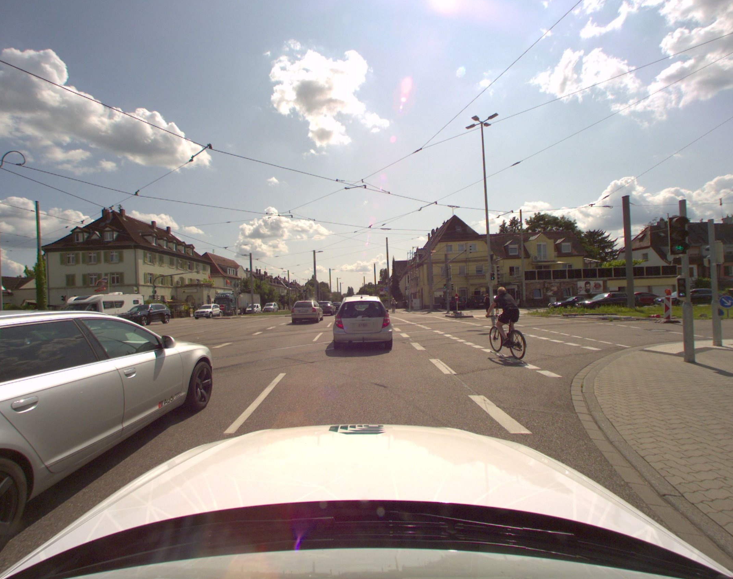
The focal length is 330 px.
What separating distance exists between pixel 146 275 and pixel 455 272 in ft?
141

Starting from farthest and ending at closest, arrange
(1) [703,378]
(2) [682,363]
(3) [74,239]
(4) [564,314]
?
(3) [74,239]
(4) [564,314]
(2) [682,363]
(1) [703,378]

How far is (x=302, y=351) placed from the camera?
31.4 ft

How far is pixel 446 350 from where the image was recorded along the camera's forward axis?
953 centimetres

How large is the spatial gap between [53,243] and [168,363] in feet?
191

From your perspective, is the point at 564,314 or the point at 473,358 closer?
the point at 473,358

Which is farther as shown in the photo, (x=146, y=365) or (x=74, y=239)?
(x=74, y=239)

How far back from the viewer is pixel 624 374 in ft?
20.8

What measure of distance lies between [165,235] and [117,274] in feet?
47.7

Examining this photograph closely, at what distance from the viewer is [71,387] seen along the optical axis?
245cm

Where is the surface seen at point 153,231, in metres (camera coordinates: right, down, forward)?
(-36.97, -9.84, 56.16)

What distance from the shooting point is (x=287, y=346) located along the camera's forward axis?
10.9m

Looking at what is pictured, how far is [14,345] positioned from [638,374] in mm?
8612

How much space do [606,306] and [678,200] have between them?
22.0 meters

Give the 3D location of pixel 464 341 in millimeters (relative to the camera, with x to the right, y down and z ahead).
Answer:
(3240, 1725, 11238)

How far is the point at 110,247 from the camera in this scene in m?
44.0

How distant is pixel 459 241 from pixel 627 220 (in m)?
20.4

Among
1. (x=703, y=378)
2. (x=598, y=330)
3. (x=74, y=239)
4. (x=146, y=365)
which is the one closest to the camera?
(x=146, y=365)

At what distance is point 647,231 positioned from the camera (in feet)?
170

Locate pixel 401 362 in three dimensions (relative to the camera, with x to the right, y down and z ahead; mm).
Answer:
(784, 1692, 7800)

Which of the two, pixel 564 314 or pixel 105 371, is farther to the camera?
pixel 564 314

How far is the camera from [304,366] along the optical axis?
735 centimetres

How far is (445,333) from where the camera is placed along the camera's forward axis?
13422 millimetres
